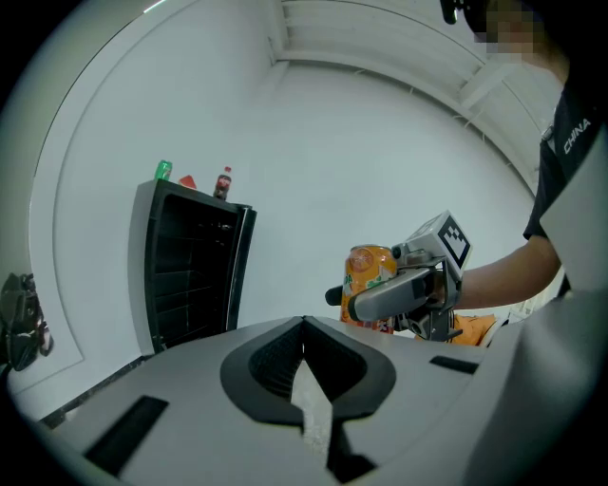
Input: What's the depth to the spot at pixel column 419, row 164?
Output: 72.5 centimetres
Input: Depth of the spot at pixel column 273, row 138 from the viewer?
Output: 91.5 centimetres
Input: Using depth, how far is the spot at pixel column 273, row 138 from the spot at pixel column 180, row 224?
Output: 85.9 centimetres
